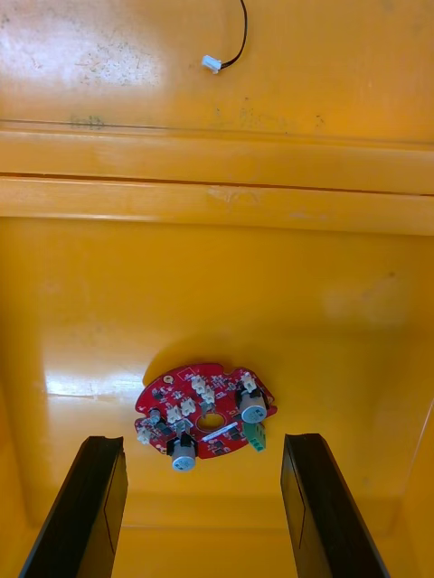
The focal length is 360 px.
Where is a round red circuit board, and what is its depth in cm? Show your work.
Position in the image: (203, 411)
Edges: (136, 432), (270, 394)
Apparent size = √((270 - 136)² + (432 - 394)²) = 139 px
Real size ≈ 9.3 cm
Distance = focal length × real size / apparent size = 360 × 9.3 / 139 = 24.1 cm
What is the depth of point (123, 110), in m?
0.180
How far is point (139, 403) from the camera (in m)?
0.227
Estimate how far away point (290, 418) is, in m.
0.251
